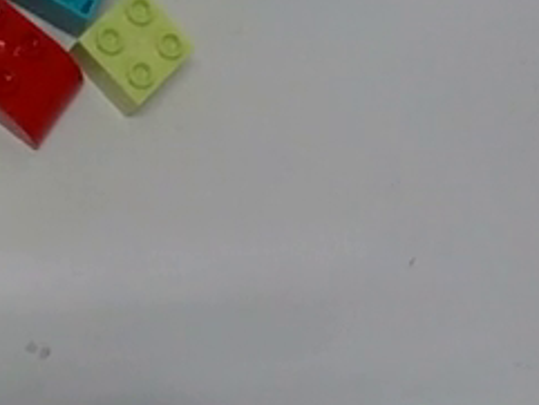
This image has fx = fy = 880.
> After exchanging the two side halves of this picture, would the left half contain the little yellow-green brick located at (133, 48)?
No
> Would the NumPy slice img[:, img.shape[1] // 2:] include the little yellow-green brick located at (133, 48)?
No
